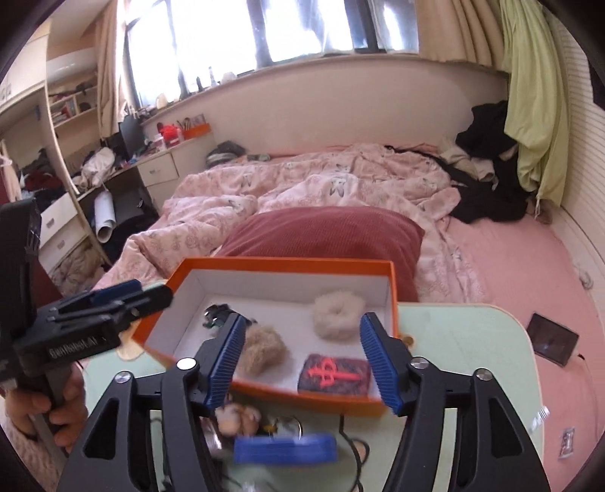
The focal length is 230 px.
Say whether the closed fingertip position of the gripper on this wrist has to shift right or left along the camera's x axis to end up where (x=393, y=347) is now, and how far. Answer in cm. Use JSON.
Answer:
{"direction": "right", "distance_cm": 3.5}

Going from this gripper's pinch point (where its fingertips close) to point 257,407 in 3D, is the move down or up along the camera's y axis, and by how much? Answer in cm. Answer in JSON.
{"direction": "down", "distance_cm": 9.7}

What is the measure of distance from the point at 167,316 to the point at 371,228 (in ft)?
0.931

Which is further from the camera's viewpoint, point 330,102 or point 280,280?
point 330,102

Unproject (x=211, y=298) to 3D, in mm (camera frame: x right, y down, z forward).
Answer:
(-117, 51, 290)

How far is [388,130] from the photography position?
3.464ft

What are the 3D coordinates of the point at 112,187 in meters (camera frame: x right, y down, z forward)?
(-1.488, -0.564, 1.349)

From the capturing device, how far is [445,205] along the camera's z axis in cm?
66.2

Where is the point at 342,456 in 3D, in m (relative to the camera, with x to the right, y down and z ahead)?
(0.033, 0.157, 0.137)

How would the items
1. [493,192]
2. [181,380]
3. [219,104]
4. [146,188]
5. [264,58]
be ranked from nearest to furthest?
[181,380], [493,192], [264,58], [219,104], [146,188]

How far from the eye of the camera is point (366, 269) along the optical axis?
214mm

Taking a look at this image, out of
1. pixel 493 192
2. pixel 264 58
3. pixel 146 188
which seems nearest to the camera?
pixel 493 192

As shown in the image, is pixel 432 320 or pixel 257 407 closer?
pixel 257 407

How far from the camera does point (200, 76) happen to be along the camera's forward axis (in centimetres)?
102.8

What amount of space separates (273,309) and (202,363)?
0.194 meters

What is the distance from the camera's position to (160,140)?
107.5 centimetres

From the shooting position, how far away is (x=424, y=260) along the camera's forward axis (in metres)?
0.506

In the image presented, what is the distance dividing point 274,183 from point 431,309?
61.6cm

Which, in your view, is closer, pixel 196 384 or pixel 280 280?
pixel 196 384

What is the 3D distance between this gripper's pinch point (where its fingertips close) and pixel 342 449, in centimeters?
12.1

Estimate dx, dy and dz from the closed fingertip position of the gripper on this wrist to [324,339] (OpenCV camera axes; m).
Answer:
(0.022, 0.043, 0.098)

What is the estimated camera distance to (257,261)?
242 millimetres

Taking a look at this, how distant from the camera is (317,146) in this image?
1.209 metres

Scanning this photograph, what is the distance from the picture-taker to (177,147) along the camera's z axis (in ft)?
3.576

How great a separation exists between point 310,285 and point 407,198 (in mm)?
599

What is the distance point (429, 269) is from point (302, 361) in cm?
40.7

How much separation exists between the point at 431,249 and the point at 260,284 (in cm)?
45.4
